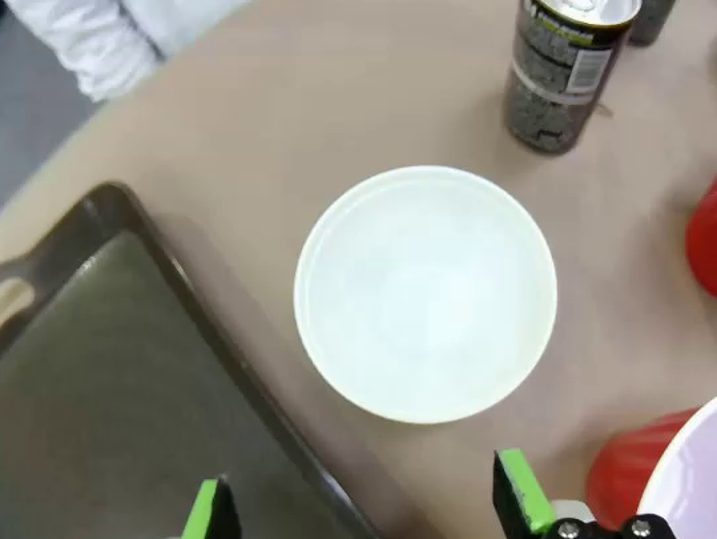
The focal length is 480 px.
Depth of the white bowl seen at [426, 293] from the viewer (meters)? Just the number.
0.239
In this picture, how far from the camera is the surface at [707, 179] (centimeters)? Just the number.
24.4
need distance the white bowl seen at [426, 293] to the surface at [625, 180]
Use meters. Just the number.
0.139
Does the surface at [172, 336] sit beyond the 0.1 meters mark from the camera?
yes
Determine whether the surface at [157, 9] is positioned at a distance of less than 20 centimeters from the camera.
no
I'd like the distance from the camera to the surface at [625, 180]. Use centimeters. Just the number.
25.0
